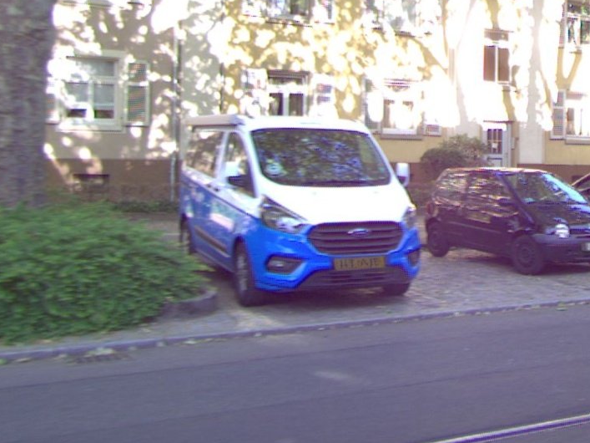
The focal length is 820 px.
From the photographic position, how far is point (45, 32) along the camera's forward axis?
966cm

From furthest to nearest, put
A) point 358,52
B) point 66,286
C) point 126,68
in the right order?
point 358,52, point 126,68, point 66,286

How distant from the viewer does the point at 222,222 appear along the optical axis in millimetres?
9851

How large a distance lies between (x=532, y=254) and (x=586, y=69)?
17362 mm

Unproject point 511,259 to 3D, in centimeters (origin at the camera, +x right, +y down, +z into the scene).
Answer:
(303, 53, 1132)

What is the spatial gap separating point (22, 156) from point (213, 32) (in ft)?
42.6

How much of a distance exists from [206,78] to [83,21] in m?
3.15

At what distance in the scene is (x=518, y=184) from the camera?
12.7 m

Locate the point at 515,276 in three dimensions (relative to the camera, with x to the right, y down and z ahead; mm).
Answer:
(2836, 707, 10409)

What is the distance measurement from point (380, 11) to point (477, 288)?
15.9 metres

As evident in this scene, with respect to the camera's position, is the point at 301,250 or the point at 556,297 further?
the point at 556,297

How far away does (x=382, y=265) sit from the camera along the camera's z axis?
8642mm

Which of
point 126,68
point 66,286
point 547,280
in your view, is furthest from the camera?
point 126,68

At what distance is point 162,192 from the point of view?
18.5 m

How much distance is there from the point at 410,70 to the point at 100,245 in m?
17.0

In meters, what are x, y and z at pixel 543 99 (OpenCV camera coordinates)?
(8.06, -3.76, 25.77)

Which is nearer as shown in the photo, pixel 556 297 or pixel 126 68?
pixel 556 297

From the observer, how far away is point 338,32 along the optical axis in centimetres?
2337

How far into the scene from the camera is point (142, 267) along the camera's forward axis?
8.41 m

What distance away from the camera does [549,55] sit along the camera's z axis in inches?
1015

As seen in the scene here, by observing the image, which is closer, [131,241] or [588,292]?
[131,241]

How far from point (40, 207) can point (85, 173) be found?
39.4ft

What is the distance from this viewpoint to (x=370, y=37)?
2370 cm
